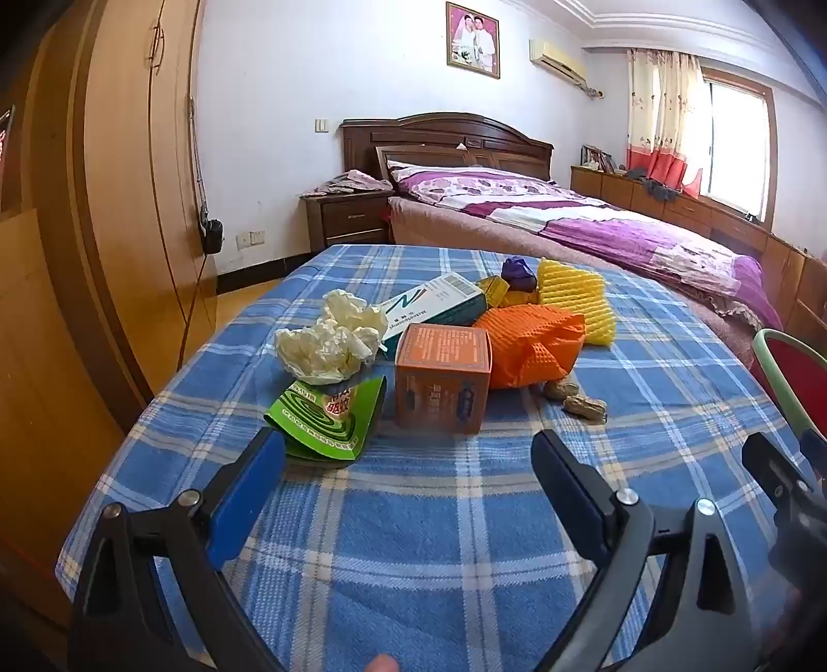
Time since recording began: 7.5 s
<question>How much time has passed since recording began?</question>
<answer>7.5 s</answer>
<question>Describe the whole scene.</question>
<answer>A bedroom is seen from behind a dark gripper, with a surface covered in blue plaid cloth in front. Small boxes, a green packet, crumpled paper, orange wrapping, yellow foam netting and peanuts are gathered on the cloth. Behind them are a bed with a purple and white cover, a nightstand, a wooden wardrobe and a curtained window.</answer>
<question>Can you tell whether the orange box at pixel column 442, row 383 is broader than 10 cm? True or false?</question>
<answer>False</answer>
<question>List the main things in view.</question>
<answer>Small boxes, green packet, crumpled paper, orange wrapping, yellow foam netting, peanuts, bed, nightstand, wardrobe</answer>
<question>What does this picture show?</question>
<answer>It shows a gripper facing a cluster of small packages and scraps on a blue plaid cloth in a bedroom.</answer>
